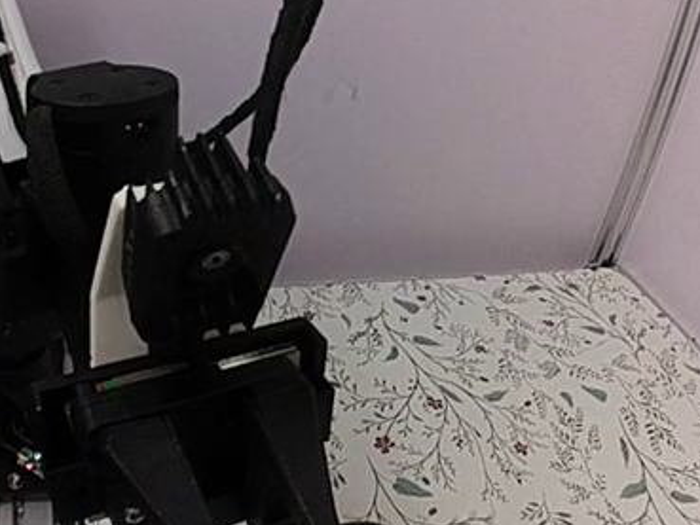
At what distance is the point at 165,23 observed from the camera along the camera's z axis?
56.7 centimetres

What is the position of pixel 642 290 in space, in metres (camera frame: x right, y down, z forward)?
(0.417, 0.041, 0.862)

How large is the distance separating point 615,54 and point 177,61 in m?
0.534

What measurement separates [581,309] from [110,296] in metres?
0.687

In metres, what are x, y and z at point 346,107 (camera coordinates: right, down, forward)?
(-0.004, -0.166, 0.680)

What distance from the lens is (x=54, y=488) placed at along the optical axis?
0.178 meters

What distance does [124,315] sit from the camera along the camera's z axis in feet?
0.596

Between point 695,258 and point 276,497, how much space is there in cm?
76.2

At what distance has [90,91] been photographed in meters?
0.216

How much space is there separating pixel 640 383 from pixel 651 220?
290mm

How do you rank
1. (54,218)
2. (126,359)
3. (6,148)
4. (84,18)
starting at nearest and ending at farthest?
(126,359) → (54,218) → (6,148) → (84,18)

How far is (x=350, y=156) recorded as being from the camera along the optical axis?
71.6 centimetres

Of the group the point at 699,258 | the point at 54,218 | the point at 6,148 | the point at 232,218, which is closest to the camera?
the point at 232,218

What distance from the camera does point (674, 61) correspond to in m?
0.761

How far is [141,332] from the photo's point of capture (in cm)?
15.8

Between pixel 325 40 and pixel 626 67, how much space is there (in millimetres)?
410

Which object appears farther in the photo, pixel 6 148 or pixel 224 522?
pixel 6 148

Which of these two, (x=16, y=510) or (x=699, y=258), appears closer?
(x=16, y=510)

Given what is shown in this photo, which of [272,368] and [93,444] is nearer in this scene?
[93,444]

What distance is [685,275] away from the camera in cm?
78.8

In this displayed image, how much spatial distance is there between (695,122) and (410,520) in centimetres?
62.9

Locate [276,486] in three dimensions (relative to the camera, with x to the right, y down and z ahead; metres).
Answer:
(-0.021, 0.064, 0.177)

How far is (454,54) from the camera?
2.245 feet
